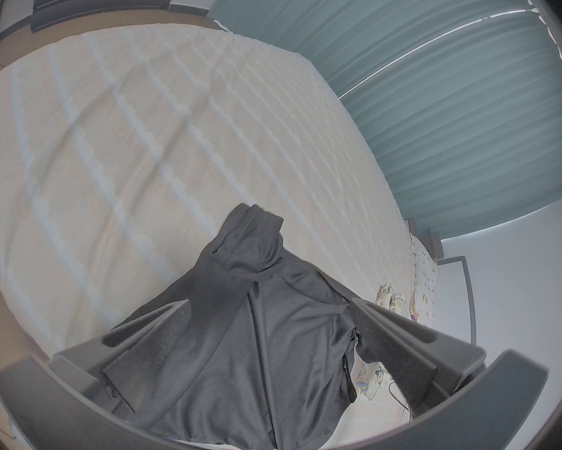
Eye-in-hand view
Camera-to-pixel column 326, row 176 range?
a) 450 mm
b) 968 mm
c) 2082 mm
Answer: a) 450 mm
Camera distance of pixel column 252, row 359?
a) 323 mm
b) 195 mm
Answer: b) 195 mm
Compare the depth of pixel column 321, row 110 and pixel column 236, row 293; which is closer to the camera?
a) pixel column 236, row 293
b) pixel column 321, row 110
Answer: a) pixel column 236, row 293
Pixel column 308, row 376 vs pixel column 345, row 303: is the first one nearer the camera?
a) Yes
b) No
Answer: a) Yes
